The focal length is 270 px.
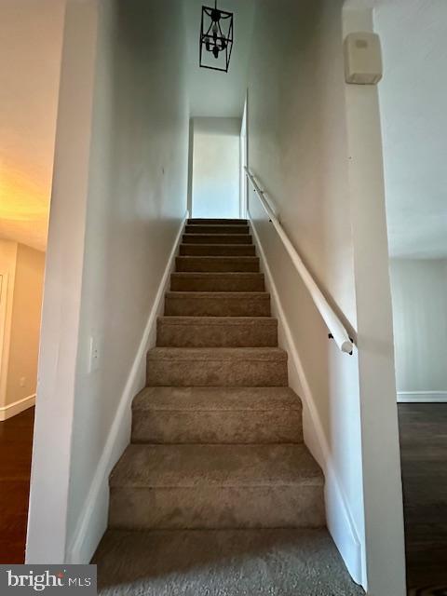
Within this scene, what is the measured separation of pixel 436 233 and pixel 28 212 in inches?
174

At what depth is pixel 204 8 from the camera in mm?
2049

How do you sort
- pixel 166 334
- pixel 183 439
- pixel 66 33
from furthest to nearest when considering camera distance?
pixel 166 334 > pixel 183 439 > pixel 66 33

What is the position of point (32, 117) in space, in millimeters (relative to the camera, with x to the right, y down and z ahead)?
(-1105, -1040, 1564)

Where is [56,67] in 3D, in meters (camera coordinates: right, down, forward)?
(-0.77, -1.06, 1.25)

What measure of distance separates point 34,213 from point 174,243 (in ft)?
4.82

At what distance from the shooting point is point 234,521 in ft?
3.37

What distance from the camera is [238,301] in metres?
2.15

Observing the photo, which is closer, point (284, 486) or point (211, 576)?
point (211, 576)

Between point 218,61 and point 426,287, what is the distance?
4276mm

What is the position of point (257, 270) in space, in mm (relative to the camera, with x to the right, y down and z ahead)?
(340, -275, 2711)

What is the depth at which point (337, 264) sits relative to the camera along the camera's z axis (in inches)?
38.4

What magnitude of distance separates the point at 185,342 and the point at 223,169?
424cm

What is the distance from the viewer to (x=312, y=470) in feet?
3.56

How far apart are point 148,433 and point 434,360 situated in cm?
426

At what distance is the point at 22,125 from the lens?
1.62 m

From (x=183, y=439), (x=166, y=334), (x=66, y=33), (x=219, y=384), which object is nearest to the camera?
(x=66, y=33)

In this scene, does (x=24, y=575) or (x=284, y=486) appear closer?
(x=24, y=575)

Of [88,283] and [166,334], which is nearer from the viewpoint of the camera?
[88,283]

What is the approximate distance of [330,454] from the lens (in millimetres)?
1028

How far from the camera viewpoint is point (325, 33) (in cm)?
108

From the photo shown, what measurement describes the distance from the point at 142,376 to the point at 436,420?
3.43 m

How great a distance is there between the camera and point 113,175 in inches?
44.4
